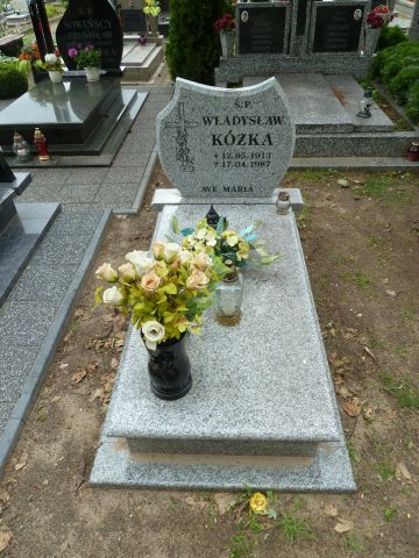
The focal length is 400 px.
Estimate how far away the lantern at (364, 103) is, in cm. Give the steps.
Edge pixels: (370, 88), (363, 118)
Physical size ≈ 24.5 cm
Size in the image = sqrt((370 - 363)^2 + (118 - 88)^2) = 31 px
Depth = focal length * physical size / size in the image = 400 * 24.5 / 31 = 316.1 cm
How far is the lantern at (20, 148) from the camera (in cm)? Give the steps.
Edge pixels: (13, 133), (28, 160)
Physical size ≈ 25.1 cm
Size in the image = sqrt((28 - 13)^2 + (160 - 133)^2) = 31 px
Depth = focal length * physical size / size in the image = 400 * 25.1 / 31 = 323.9 cm
